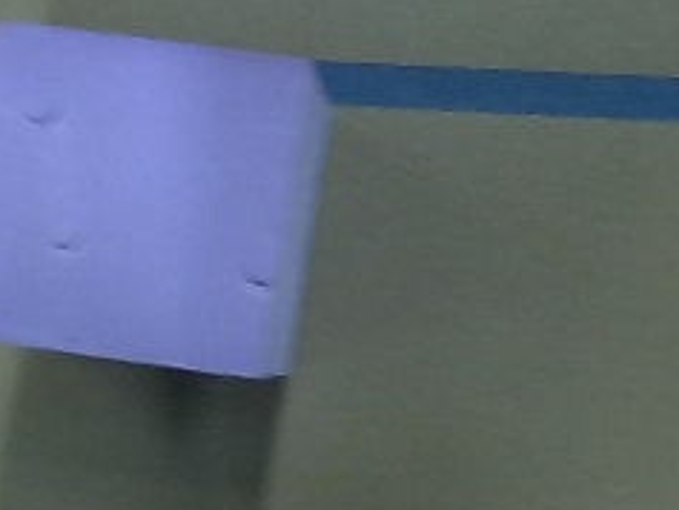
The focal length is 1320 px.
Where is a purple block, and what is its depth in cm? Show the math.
Location: (138, 187)
Endpoints: (113, 355), (158, 41)
Span in pixels = sqrt((158 - 113)**2 + (355 - 41)**2) = 317 px
Physical span ~ 5.9 cm
Distance = focal length * physical span / span in pixels = 1320 * 5.9 / 317 = 24.6 cm
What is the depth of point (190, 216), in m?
0.243
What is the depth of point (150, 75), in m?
0.245
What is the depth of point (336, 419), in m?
0.300
